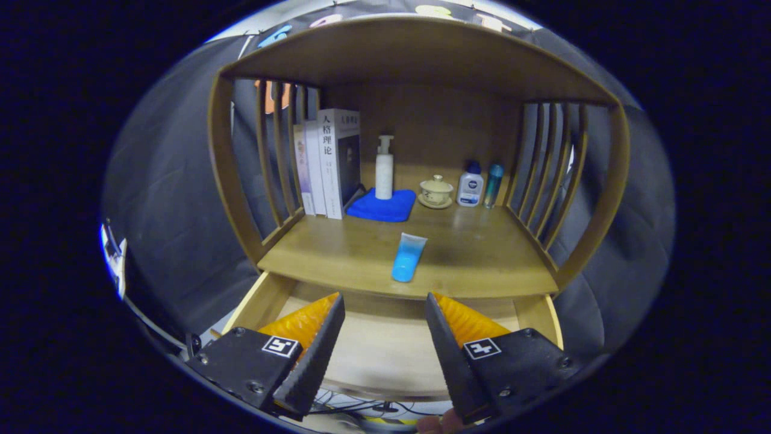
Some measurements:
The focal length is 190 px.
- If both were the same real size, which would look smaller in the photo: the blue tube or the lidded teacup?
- the lidded teacup
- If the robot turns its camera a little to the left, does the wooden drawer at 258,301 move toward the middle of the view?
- yes
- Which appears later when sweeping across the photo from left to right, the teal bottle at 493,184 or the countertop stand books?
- the teal bottle
